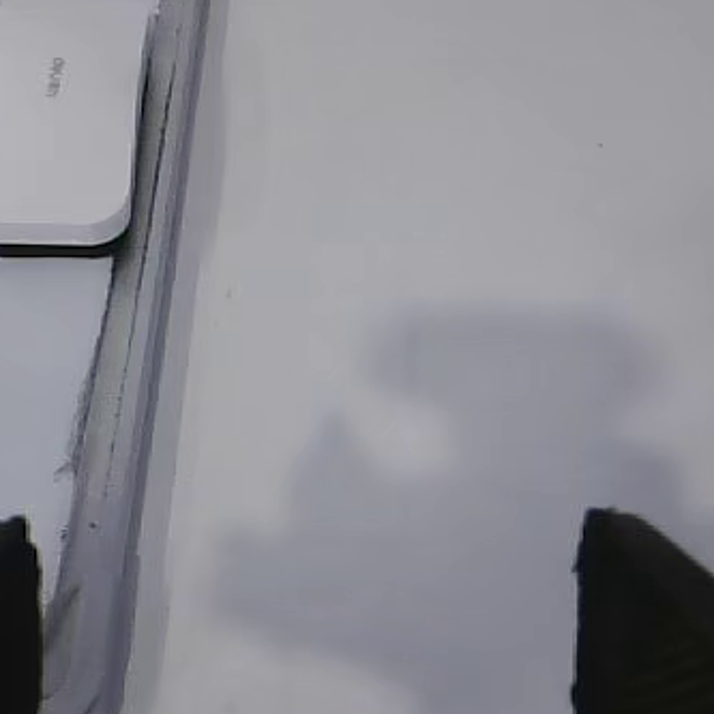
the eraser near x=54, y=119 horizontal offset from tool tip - 8.7 cm to the left
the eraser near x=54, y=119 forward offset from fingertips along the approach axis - 29.4 cm
